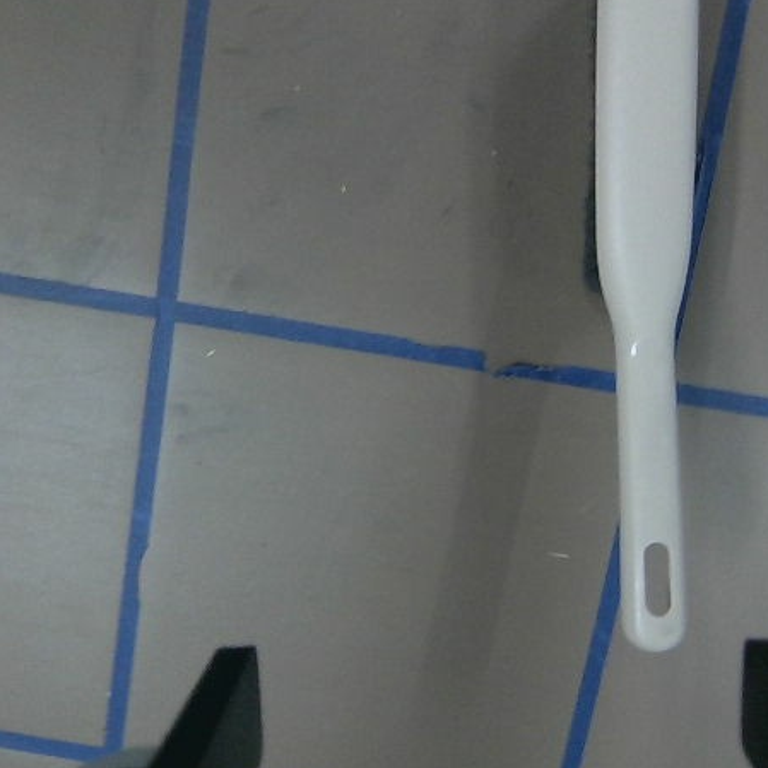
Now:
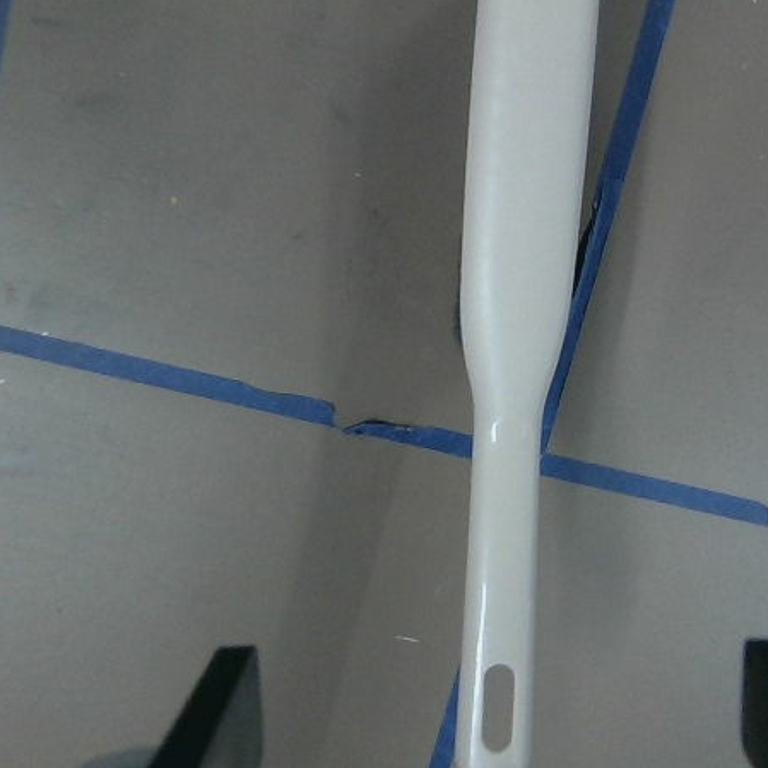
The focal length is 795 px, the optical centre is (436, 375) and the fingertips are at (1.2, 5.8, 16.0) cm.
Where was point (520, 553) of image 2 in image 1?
[668, 447]
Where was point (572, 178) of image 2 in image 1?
[686, 131]
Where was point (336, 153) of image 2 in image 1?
[474, 136]
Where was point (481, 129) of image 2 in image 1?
[606, 98]
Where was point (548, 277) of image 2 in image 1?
[671, 214]
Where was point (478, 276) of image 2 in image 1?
[610, 218]
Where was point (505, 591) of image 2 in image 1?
[655, 483]
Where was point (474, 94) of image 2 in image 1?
[599, 70]
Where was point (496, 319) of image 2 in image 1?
[628, 253]
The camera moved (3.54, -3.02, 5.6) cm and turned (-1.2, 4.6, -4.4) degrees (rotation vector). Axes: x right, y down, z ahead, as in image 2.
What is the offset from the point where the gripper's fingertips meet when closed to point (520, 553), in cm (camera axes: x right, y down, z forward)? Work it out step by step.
In image 1: (668, 447)
Lens distortion: small
Without the rotation = (668, 447) rotated by (1.2, -4.6, 4.4) degrees = (594, 444)
Disparity in y = 444 - 553 = -109 px
Pixels from centre = 444 - 375 = 69 px
Depth = (focal length · move down - pixels from centre · move ahead) / disparity = (795 · (-3.02) - 69 · 5.6) / (-109) = (-2400.9 - 386.4) / (-109) = -2787.3 / (-109) = 25.6 cm
Right of the camera = (x - centre x) · depth / focal length = (520 - 436) · 25.6 / 795 = 2.7 cm
Down from the camera = (y - centre y) · depth / focal length = (553 - 375) · 25.6 / 795 = 5.7 cm
Offset = (right, down, depth) - fingertips = (2.7, 5.7, 25.6) - (1.2, 5.8, 16.0) = (1.5, -0.1, 9.6) cm
Would closing now pinch that exact spot? no
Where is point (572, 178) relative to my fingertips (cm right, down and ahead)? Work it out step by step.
In image 1: (686, 131)
Lens distortion: small
Without the rotation = (686, 131) rotated by (1.2, -4.6, 4.4) degrees = (637, 136)
Disparity in x = 637 - 572 = 65 px
Pixels from centre = 637 - 436 = 201 px
Depth = (focal length · move right - pixels from centre · move ahead) / disparity = (795 · 3.54 - 201 · 5.6) / 65 = (2814.3 - 1125.6) / 65 = 1688.7 / 65 = 26.0 cm
Right of the camera = (x - centre x) · depth / focal length = (572 - 436) · 26.0 / 795 = 4.4 cm
Down from the camera = (y - centre y) · depth / focal length = (178 - 375) · 26.0 / 795 = -6.4 cm
Offset = (right, down, depth) - fingertips = (4.4, -6.4, 26.0) - (1.2, 5.8, 16.0) = (3.2, -12.2, 10.0) cm
Would closing now pinch that exact spot? no
